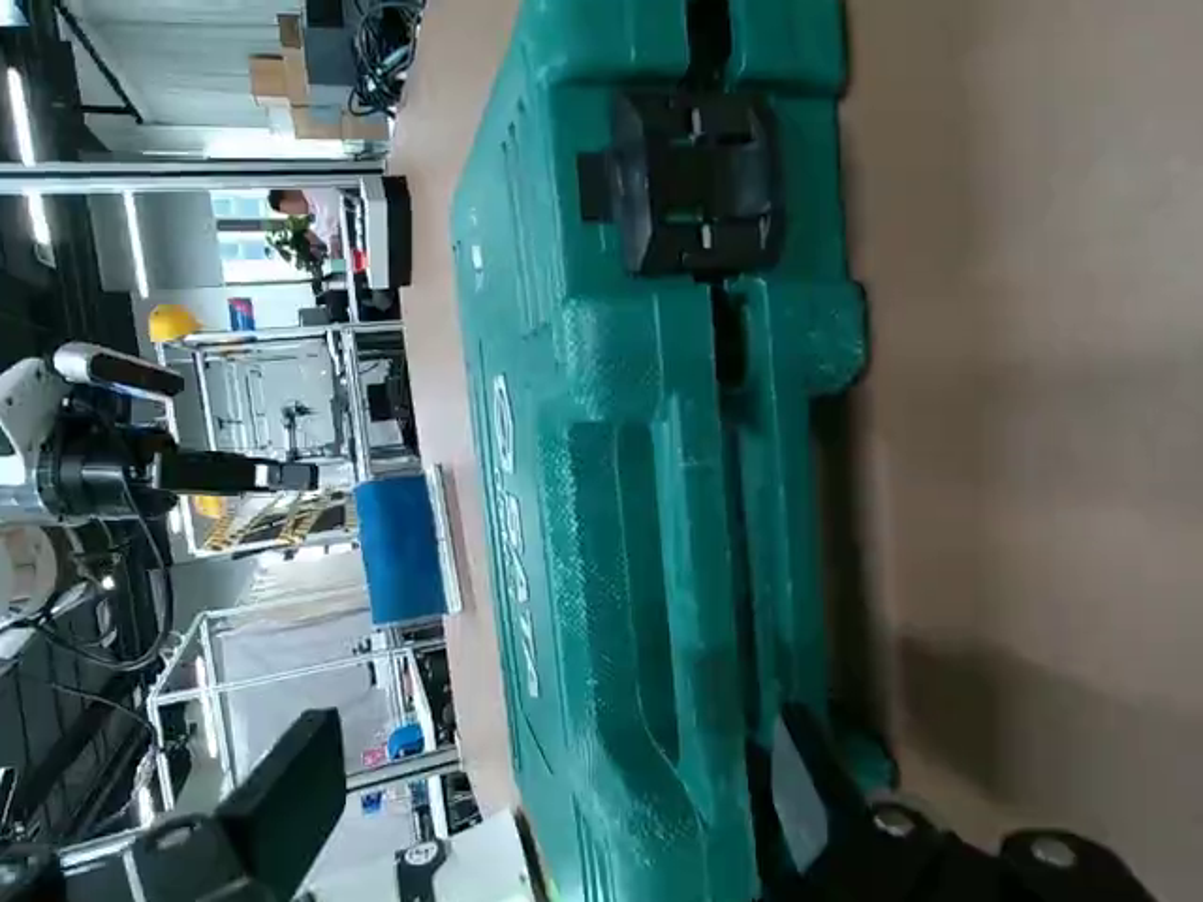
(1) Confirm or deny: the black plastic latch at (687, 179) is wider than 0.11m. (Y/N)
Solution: N
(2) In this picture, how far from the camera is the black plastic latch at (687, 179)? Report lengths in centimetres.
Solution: 18.4cm
